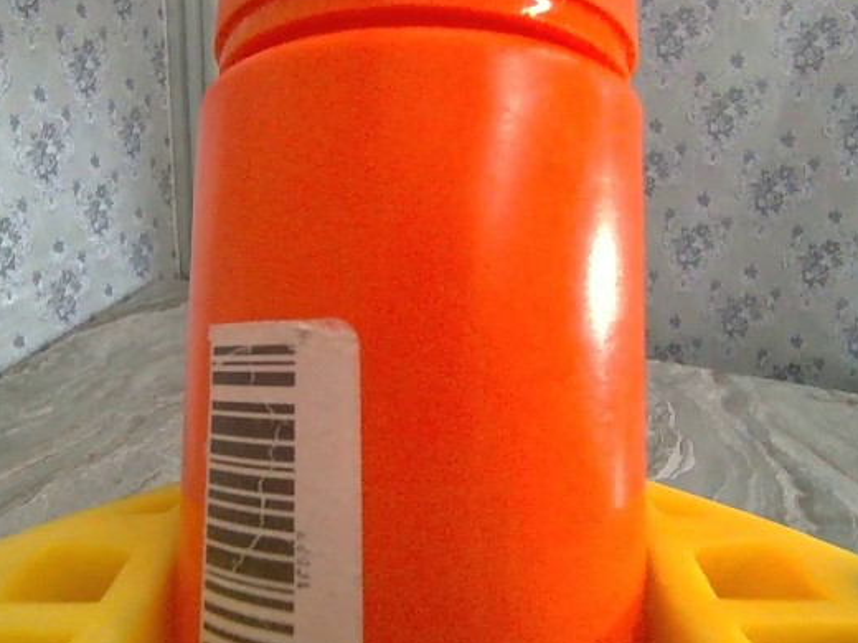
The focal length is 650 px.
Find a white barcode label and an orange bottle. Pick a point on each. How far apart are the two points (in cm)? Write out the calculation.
White barcode label: at (282, 554), depth ≈ 5.5 cm
Orange bottle: at (414, 464), depth ≈ 5.3 cm
Difference across the image ≈ 1.4 cm
Depth difference = 5.5 − 5.3 = 0.2 cm
Total distance = √(difference across the image² + depth difference²) = √(1.4² + 0.2²) = 1.4 cm
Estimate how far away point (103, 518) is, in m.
0.073
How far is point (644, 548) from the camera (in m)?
0.065
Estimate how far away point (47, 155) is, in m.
0.537
